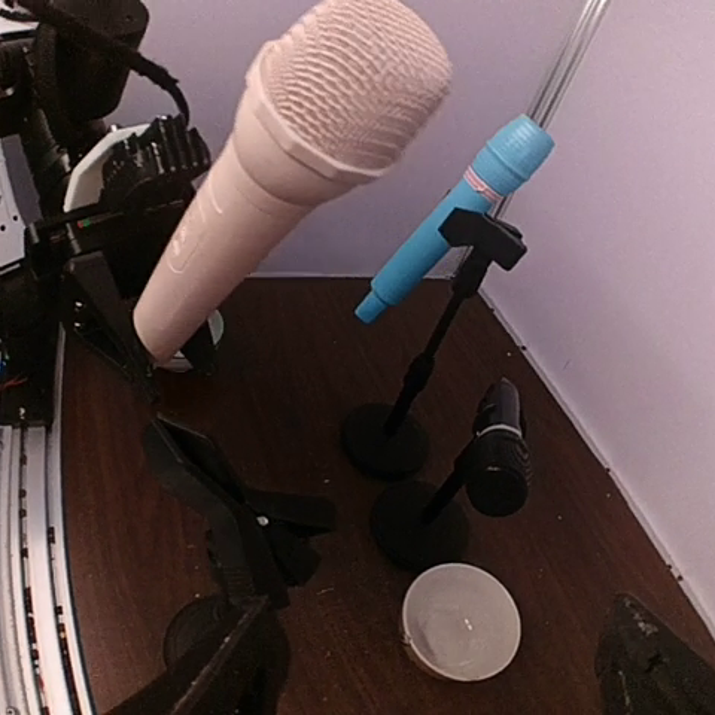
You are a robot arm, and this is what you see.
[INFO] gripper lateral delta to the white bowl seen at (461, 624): 2.8 cm to the right
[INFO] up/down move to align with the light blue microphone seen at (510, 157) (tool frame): 7.9 cm up
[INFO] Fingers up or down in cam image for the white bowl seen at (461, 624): down
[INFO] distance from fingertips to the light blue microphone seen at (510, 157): 33.7 cm
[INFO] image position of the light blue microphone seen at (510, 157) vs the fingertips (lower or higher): higher
